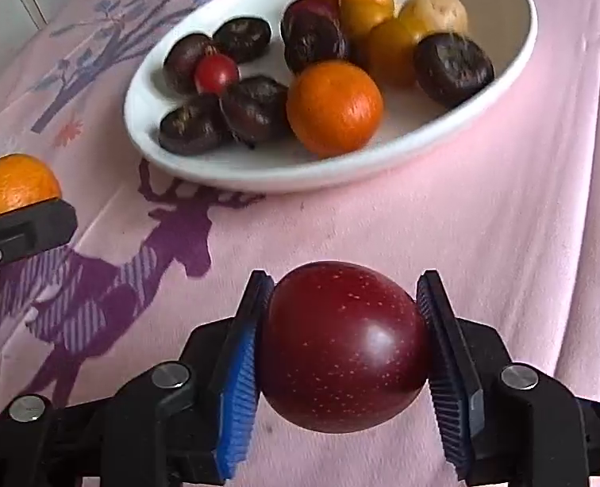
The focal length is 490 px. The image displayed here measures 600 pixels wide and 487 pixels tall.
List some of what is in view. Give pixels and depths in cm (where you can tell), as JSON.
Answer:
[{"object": "red cherry tomato", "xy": [215, 74]}, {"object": "plate", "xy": [503, 51]}, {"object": "dark red plum", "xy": [344, 347], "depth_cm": 9.4}]

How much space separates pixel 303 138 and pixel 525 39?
0.405 feet

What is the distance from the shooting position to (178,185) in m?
0.273

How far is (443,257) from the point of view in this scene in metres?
0.195

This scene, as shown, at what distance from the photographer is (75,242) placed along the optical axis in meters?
0.274

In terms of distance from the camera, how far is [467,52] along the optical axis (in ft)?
0.702

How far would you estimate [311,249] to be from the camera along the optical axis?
0.719 ft

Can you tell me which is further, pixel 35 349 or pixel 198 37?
pixel 198 37

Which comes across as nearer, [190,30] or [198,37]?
[198,37]

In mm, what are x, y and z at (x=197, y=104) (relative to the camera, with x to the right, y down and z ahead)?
(-58, -76, 262)

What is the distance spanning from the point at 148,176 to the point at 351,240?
0.141 metres

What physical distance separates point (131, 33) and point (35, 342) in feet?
1.116

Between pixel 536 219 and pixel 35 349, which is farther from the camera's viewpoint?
pixel 35 349

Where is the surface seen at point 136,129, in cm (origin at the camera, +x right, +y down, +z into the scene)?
(-9.3, -6.1, 25.9)

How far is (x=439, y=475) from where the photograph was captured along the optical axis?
14.3cm

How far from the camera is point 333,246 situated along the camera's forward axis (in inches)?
8.54

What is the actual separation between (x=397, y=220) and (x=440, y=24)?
4.82 inches

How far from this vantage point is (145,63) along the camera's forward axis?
311 millimetres
